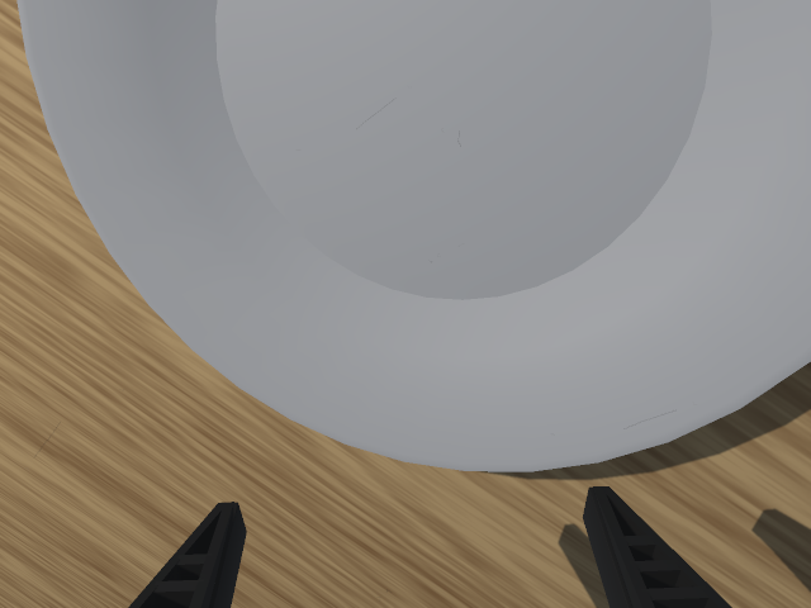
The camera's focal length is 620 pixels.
Prompt: What is the forward (approach-axis) distance from the jaw tips to the plate at <454, 207>? I need it in millimeters.
Response: About 83 millimetres

Prompt: Tell me how much farther the gripper must advance to line up with the point at <266, 367>. I need it in millimeters.
Response: About 77 millimetres

Prompt: For the plate at <454, 207>, what's the left/right correction for the gripper? I need it in millimeters.
Response: 15 millimetres right

Prompt: From the jaws, how far left or right is the point at <497, 318>? I need it in millimeters.
Response: 28 millimetres right

Prompt: My fingers vs the point at <266, 367>: how far apart, left to right? I need it in millimeters.
Response: 46 millimetres left

